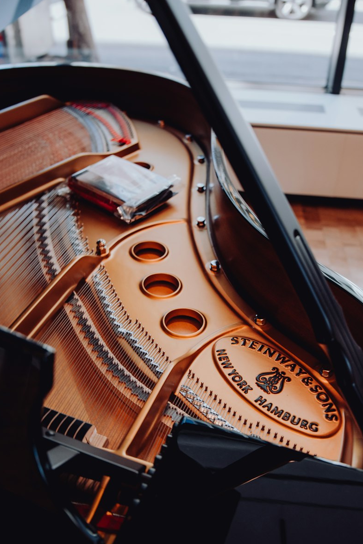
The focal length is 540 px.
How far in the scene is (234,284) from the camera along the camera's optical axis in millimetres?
2211

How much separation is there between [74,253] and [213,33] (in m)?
4.25

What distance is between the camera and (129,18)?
6.12 metres

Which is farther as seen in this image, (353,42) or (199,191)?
(353,42)

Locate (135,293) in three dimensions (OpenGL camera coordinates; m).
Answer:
(-0.18, -0.09, -2.19)

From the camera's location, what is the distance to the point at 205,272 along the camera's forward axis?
230 centimetres

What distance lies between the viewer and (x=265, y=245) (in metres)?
2.06

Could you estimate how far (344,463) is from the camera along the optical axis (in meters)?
1.49

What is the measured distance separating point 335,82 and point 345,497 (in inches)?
174

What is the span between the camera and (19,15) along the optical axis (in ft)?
9.35

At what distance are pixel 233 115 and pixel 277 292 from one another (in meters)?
0.71

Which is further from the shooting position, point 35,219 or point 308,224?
point 308,224

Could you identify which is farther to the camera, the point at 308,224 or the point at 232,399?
the point at 308,224

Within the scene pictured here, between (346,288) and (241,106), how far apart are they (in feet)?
10.9

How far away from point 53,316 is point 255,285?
30.7 inches

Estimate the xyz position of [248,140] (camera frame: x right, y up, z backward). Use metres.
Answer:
(0.19, 0.37, -1.55)

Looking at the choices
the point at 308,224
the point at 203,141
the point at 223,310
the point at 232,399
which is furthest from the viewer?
the point at 308,224

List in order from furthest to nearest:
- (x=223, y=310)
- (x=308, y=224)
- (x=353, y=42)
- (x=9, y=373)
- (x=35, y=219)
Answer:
(x=353, y=42), (x=308, y=224), (x=35, y=219), (x=223, y=310), (x=9, y=373)

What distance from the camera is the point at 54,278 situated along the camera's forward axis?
216cm

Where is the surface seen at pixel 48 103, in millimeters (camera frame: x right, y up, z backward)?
(-832, 1049, -3472)

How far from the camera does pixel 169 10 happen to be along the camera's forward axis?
154 centimetres

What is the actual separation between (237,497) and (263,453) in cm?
15

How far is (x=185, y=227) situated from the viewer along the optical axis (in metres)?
2.58
